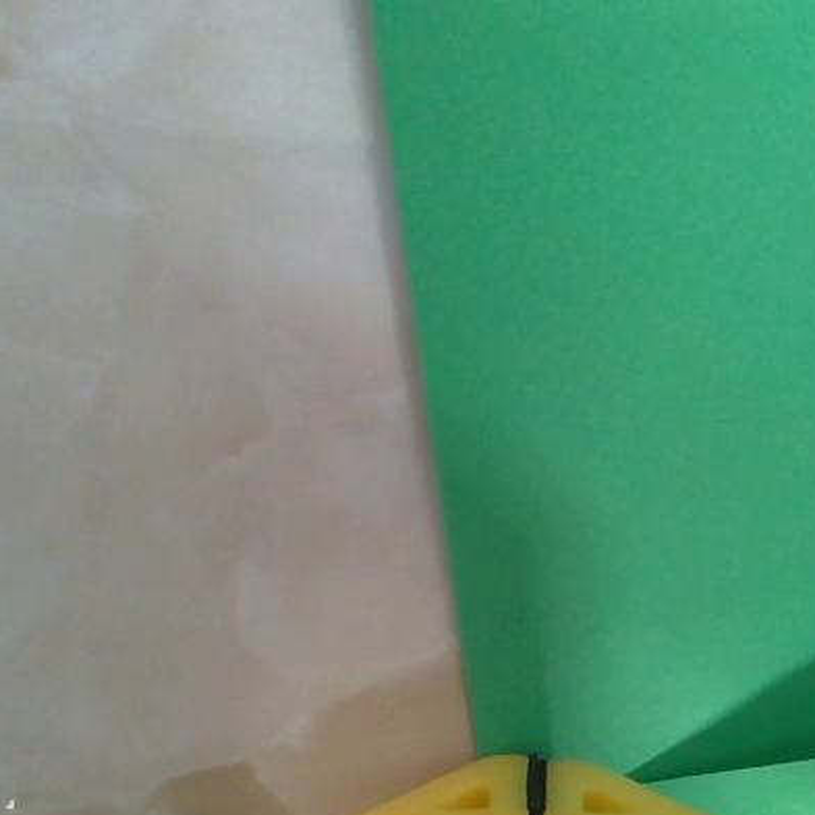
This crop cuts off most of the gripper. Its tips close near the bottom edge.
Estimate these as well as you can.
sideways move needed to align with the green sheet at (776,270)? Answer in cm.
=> right 2.6
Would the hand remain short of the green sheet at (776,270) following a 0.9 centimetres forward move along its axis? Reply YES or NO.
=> YES
